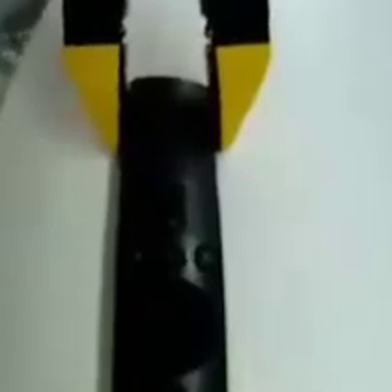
Prompt: How far away from the viewer does the little buttons at (187, 256) sit? [m] Format: JSON
Response: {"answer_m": 0.135}

Prompt: How far into the scene is the spot at (357, 4), counting from the camera? [m] Format: JSON
Response: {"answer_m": 0.265}

Prompt: Do you think the spot at (281, 337) or the spot at (366, 208) is closer to the camera? Format: JSON
Response: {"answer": "spot at (281, 337)"}

Prompt: In this picture, how far from the camera is the spot at (372, 363)? [m] Format: JSON
Response: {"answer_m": 0.149}

